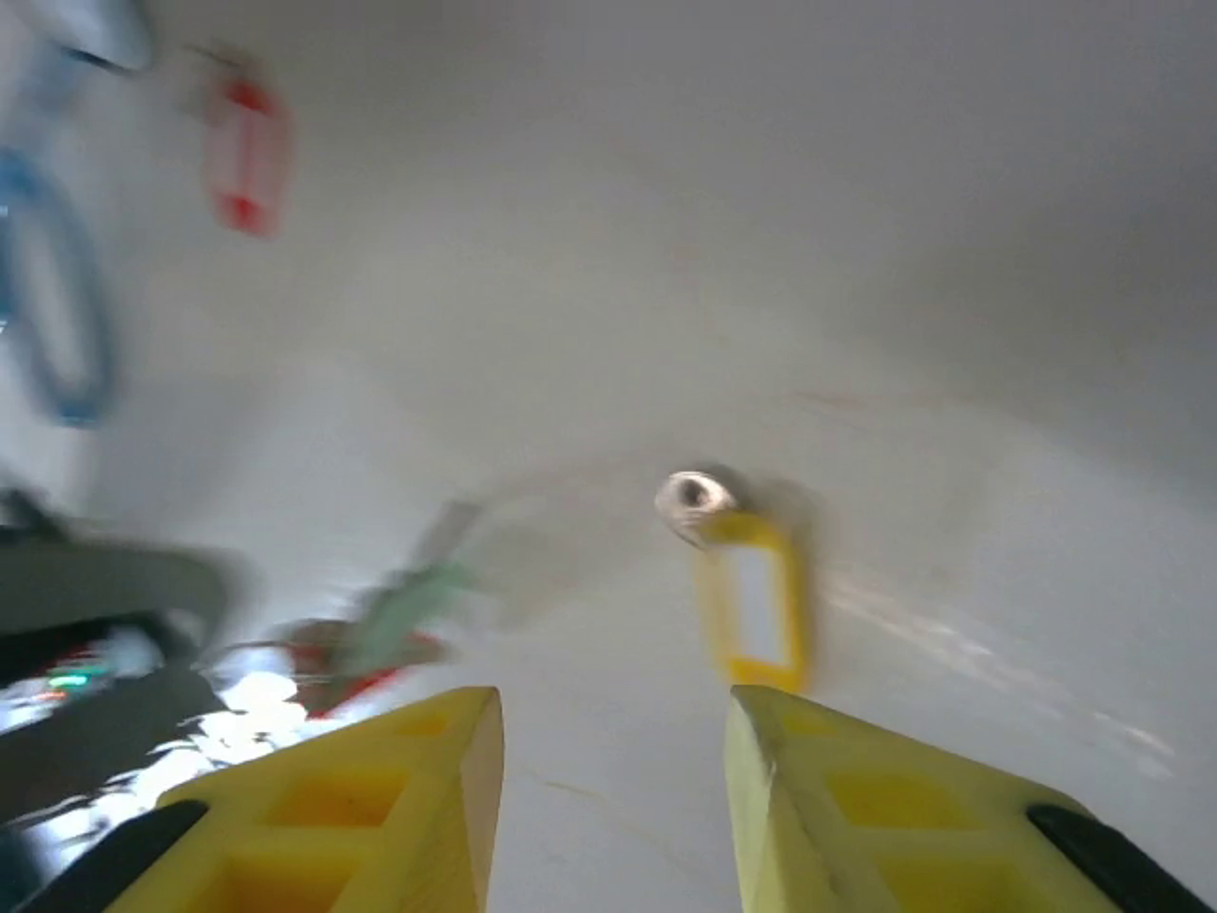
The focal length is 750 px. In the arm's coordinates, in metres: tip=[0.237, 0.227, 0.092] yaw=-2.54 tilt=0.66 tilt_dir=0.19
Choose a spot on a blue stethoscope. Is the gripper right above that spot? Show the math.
Blue stethoscope: at (52, 80)
Going straight down, the gripper lands at: (831, 551)
Offset right in the image ≈ -0.351 m
Offset up in the image ≈ 0.142 m
Image right, in the arm's axes = (cos(yaw), sin(yaw)) = (cos(-2.54), sin(-2.54)) = (-0.824, -0.566)
Image up, in the arm's axes = (-sin(yaw), cos(yaw)) = (0.566, -0.824)
Move = offset right · image right + offset up · image up = -0.351 · (-0.824, -0.566) + 0.142 · (0.566, -0.824) = (0.370, 0.082) m
New position = tip + move = (0.237, 0.227) + (0.370, 0.082) = (0.607, 0.309) m
Length of the move = √(0.370² + 0.082²) = 0.379 m
Lined up (within 0.02 m)? 0.379 ≥ 0.02, so no
